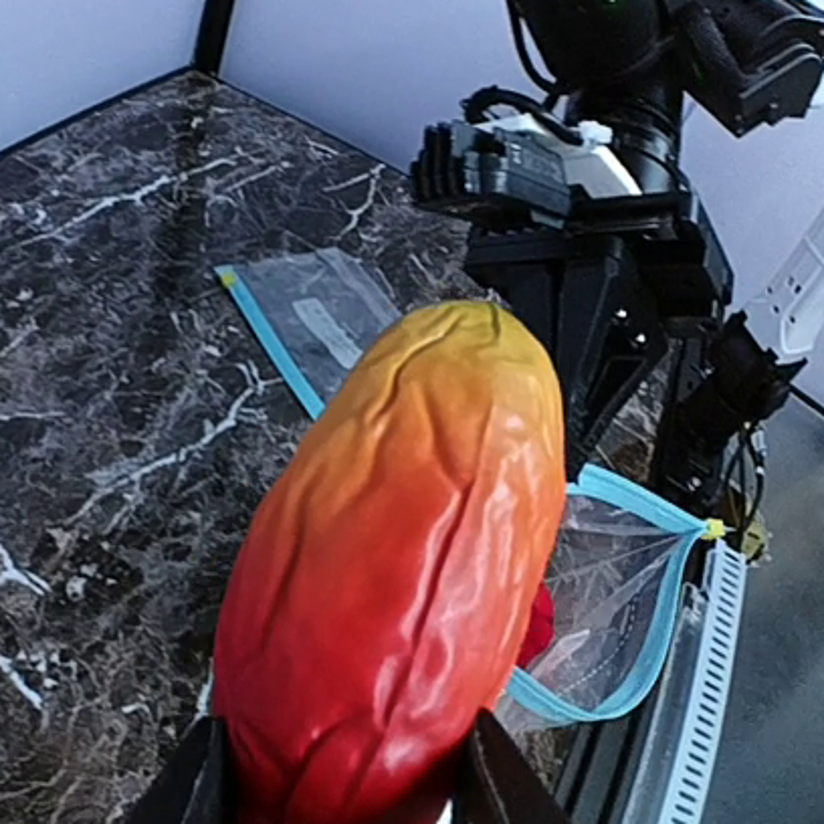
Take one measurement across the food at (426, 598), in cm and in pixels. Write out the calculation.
True span: about 4.2 cm
Endpoints: (247, 539), (525, 631)
Apparent span = sqrt((525 - 247)^2 + (631 - 539)^2) = 293 px
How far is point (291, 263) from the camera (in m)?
0.639
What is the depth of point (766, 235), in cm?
68.9
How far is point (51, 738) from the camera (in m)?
0.330
